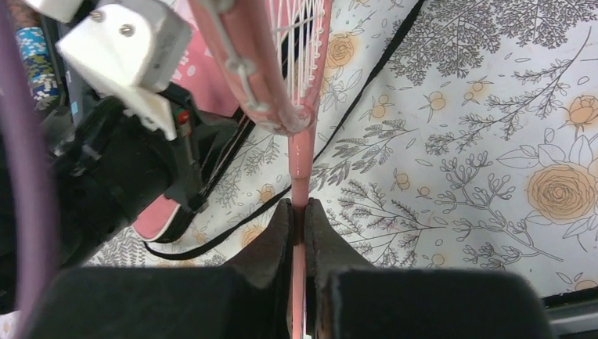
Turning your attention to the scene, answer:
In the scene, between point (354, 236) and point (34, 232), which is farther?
point (354, 236)

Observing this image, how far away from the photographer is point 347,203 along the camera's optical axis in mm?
301

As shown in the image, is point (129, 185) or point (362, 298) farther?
point (129, 185)

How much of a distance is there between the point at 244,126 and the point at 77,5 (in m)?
0.186

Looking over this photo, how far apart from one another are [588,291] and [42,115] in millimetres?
586

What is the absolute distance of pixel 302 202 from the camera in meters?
0.130

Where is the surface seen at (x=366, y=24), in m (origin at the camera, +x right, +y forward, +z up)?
(0.059, 0.291, 0.126)

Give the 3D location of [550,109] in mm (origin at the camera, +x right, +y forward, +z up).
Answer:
(174, 230, 42)

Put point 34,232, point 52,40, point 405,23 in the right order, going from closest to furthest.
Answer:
point 34,232, point 405,23, point 52,40

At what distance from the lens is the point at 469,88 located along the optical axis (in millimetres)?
254

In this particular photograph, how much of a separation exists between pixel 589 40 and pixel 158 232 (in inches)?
15.94

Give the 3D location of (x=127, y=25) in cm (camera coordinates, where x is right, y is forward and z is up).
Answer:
(-8.2, 16.0, 6.9)

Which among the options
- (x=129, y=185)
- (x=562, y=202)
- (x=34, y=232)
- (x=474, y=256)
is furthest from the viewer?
(x=474, y=256)

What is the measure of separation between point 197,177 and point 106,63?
104 mm

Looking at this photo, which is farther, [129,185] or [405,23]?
[405,23]

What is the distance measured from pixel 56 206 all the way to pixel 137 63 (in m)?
0.086

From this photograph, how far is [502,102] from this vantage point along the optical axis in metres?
0.244

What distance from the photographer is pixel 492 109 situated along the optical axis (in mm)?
247

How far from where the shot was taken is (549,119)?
23.1cm

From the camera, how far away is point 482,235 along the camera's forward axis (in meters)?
0.251

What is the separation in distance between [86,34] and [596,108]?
305 millimetres

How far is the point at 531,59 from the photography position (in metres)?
0.235

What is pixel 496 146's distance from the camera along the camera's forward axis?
246 millimetres
